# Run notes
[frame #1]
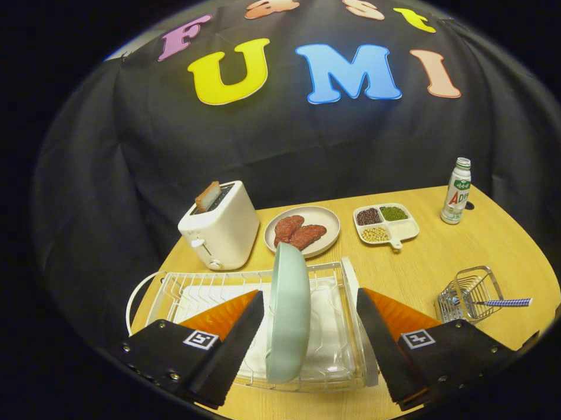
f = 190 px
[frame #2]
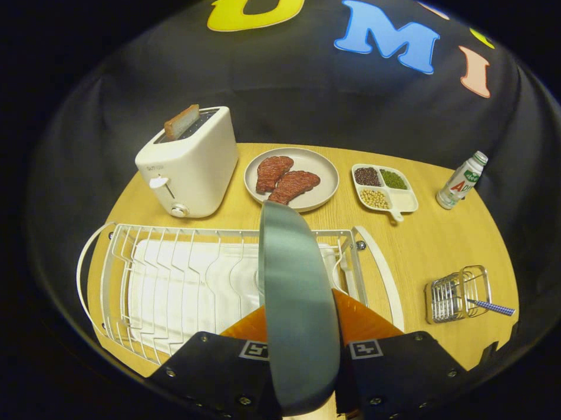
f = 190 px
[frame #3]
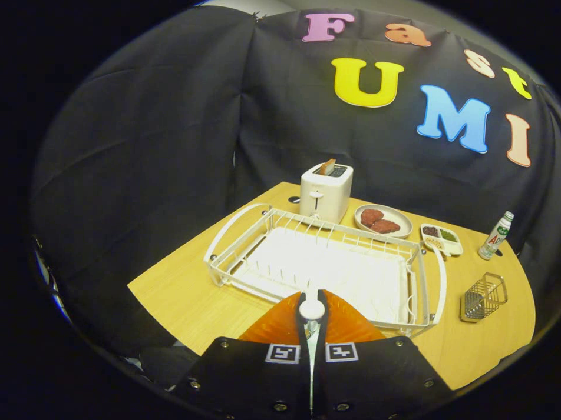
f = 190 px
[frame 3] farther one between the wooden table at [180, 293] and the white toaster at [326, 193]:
white toaster
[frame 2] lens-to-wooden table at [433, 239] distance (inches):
12
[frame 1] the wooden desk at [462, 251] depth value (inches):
11
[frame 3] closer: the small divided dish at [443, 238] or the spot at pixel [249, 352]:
spot at pixel [249, 352]
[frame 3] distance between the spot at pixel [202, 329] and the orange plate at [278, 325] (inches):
10
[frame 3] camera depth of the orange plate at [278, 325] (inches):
4
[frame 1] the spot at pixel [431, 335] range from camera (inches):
2
